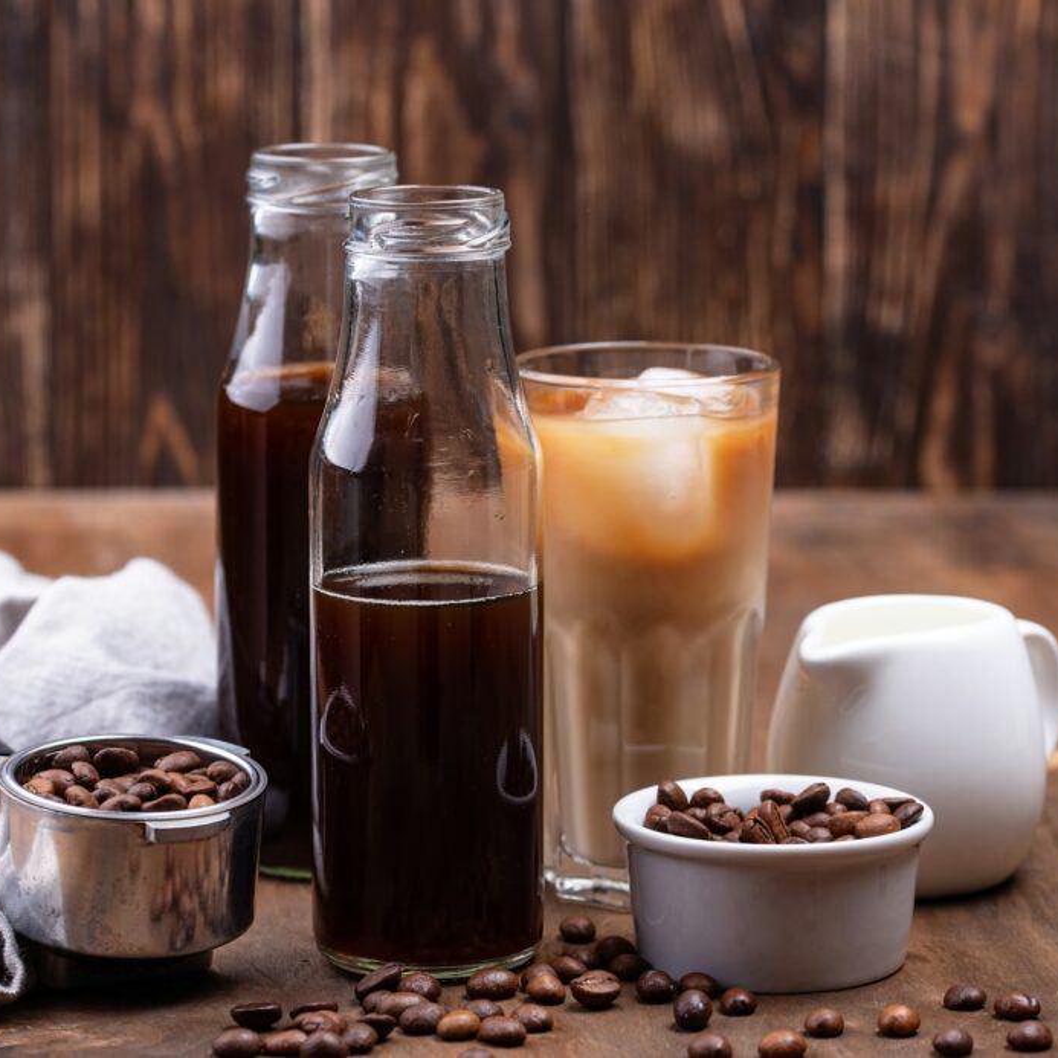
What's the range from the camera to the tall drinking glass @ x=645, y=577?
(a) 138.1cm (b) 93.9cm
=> b
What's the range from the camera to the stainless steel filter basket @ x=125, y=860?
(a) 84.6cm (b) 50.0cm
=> a
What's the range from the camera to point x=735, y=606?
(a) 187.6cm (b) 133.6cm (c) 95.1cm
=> c
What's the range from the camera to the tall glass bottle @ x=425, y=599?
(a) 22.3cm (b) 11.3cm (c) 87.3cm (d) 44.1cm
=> c
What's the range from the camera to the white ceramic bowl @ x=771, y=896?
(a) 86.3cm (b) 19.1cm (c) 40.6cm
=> a
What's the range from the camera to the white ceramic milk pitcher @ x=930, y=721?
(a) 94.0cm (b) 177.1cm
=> a
